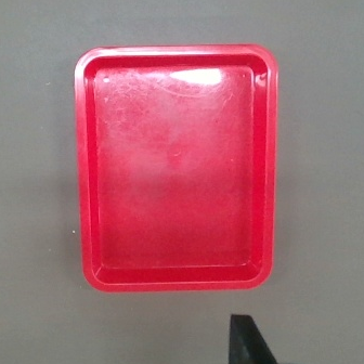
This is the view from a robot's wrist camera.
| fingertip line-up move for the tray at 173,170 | right 6.5 cm, then up 1.0 cm |
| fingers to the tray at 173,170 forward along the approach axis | 42.9 cm |
